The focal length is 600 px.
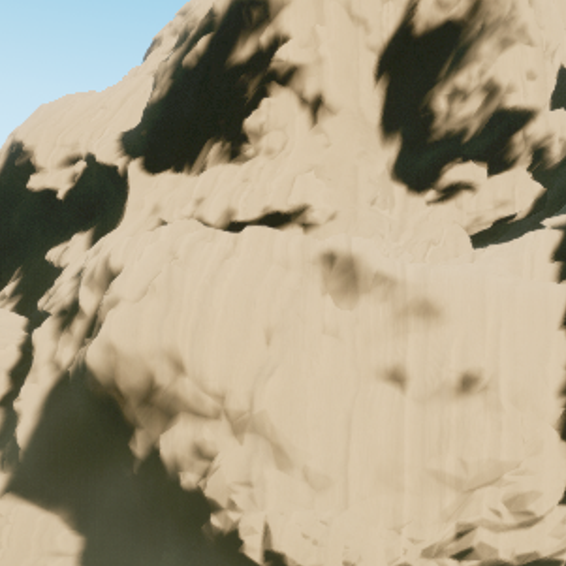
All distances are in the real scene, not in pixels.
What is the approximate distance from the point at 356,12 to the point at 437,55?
4.92 m

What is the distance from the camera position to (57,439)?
27330 mm

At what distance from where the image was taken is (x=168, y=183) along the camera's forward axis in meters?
30.4

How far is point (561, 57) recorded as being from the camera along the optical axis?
1649 inches

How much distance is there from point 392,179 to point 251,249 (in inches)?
521

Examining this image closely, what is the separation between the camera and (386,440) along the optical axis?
23.2m

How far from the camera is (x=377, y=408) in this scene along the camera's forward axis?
23455 millimetres

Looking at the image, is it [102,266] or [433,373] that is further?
[102,266]

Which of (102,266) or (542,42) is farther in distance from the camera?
(542,42)

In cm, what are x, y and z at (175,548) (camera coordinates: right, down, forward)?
(-389, 935, 2475)

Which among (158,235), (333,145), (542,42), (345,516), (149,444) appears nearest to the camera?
(345,516)

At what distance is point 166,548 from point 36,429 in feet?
24.0

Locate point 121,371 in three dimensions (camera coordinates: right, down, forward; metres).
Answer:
(-5.97, 3.04, 23.68)

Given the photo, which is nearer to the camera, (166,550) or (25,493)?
(166,550)

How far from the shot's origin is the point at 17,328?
36115mm

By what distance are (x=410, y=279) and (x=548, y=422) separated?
6.75m

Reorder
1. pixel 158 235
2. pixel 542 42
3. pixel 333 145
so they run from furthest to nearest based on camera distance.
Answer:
pixel 542 42 > pixel 333 145 > pixel 158 235

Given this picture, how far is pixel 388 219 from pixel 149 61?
26635 mm

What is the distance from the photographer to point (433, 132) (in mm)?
32954

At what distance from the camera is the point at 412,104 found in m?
31.4

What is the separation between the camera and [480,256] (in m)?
28.6

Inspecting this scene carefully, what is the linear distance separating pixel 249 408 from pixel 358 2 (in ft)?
63.0

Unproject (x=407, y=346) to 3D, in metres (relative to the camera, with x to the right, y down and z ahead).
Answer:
(4.71, 2.21, 23.61)
